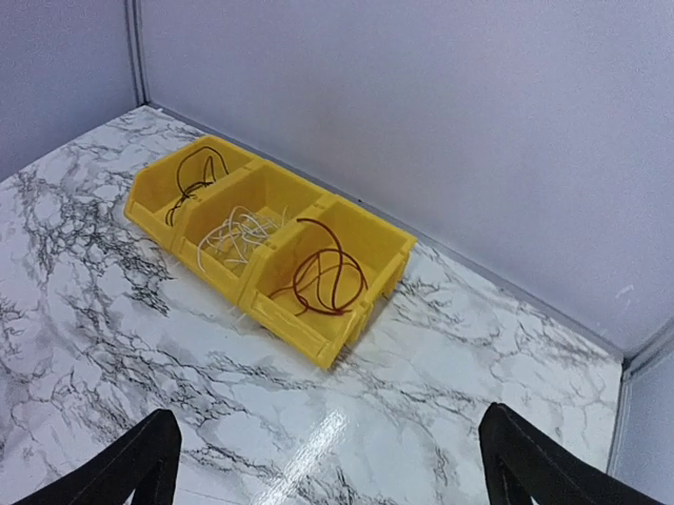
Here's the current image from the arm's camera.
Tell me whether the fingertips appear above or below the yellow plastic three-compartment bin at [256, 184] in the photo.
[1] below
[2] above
1
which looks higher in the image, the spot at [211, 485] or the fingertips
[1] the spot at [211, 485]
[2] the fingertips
2
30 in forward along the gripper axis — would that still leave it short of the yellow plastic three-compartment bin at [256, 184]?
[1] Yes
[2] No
2
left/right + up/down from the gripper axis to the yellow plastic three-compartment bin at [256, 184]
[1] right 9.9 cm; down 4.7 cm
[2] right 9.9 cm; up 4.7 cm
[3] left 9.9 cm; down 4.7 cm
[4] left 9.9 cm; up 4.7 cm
3
